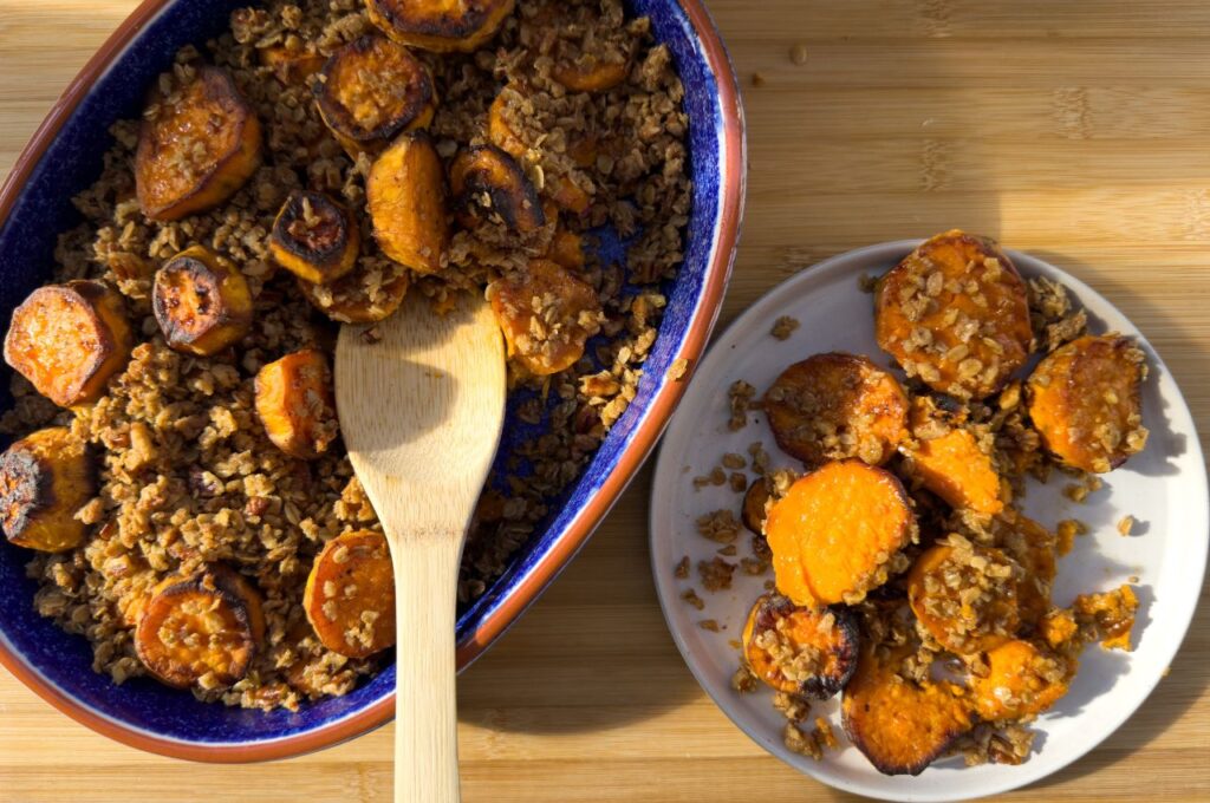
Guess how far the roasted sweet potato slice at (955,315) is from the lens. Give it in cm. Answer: 38.9cm
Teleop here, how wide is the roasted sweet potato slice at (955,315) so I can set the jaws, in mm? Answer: 53mm
